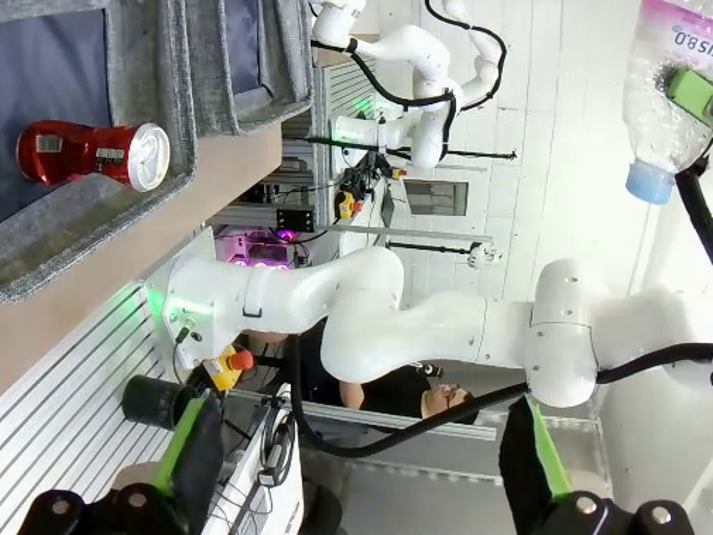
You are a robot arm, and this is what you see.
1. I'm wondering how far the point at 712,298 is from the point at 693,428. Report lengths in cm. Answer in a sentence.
The 3D distance between the point at 693,428 and the point at 712,298 comes to 70.7 cm.
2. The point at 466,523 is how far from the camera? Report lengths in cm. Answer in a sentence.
Measured from the camera, the point at 466,523 is 290.3 cm away.
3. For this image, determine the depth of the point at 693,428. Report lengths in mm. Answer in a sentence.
The distance from the camera to the point at 693,428 is 2263 mm.
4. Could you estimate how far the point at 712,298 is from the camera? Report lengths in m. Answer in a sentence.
Looking through the camera, the point at 712,298 is about 2.283 m away.
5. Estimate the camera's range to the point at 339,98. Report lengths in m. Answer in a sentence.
The point at 339,98 appears at a camera distance of 1.939 m.
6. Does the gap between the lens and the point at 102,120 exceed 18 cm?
yes
